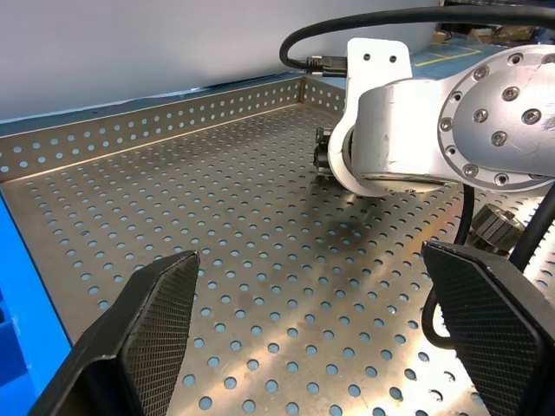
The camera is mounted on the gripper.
How much more distant than the point at (471, 139) is the point at (241, 14), in centimetres? Leave out the unit.
38
Give me the range from the camera to the point at (237, 298). In centimetres, please. Leave out the unit.
23
Distance from camera: which is greater, the point at (335, 86) or the point at (479, 390)?
point at (335, 86)
What's farther from the viewpoint: the point at (73, 263) or the point at (384, 353)?
point at (73, 263)
